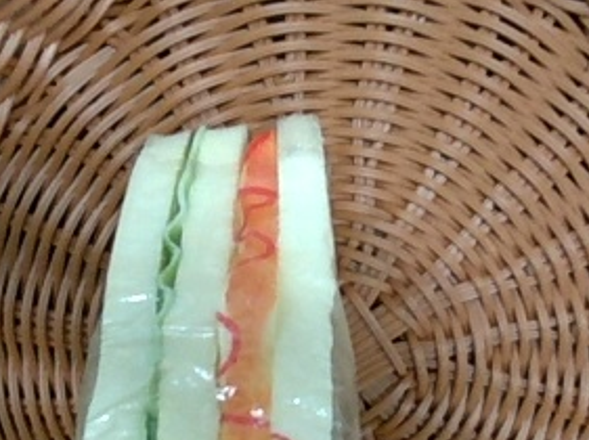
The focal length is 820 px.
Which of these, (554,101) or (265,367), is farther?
(554,101)

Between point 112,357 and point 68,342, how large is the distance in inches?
2.80

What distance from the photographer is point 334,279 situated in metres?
0.173

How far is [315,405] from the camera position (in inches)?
6.11

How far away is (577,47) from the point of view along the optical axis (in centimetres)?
22.0

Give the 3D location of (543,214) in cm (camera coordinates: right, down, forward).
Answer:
(6.7, -0.1, 22.0)

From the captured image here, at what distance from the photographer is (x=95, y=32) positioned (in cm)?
22.5

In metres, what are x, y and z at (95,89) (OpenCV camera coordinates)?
(-0.054, -0.035, 0.225)

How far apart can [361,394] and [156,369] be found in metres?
0.084

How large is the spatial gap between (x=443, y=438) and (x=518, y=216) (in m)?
0.066

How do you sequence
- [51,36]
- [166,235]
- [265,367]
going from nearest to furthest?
[265,367] → [166,235] → [51,36]

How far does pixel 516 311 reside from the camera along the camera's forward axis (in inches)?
8.79

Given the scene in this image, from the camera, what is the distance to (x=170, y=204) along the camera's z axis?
0.609ft

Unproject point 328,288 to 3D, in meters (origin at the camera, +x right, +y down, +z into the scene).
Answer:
(0.007, 0.015, 0.171)

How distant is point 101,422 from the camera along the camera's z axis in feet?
0.511

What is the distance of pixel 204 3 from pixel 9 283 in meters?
0.094

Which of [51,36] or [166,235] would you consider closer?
[166,235]

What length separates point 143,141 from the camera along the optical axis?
8.77 inches

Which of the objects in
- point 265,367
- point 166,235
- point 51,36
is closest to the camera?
point 265,367

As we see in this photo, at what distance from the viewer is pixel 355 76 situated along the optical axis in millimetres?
221

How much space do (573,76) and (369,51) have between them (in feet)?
0.176

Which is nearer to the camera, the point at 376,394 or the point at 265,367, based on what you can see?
the point at 265,367

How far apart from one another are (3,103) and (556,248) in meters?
0.154
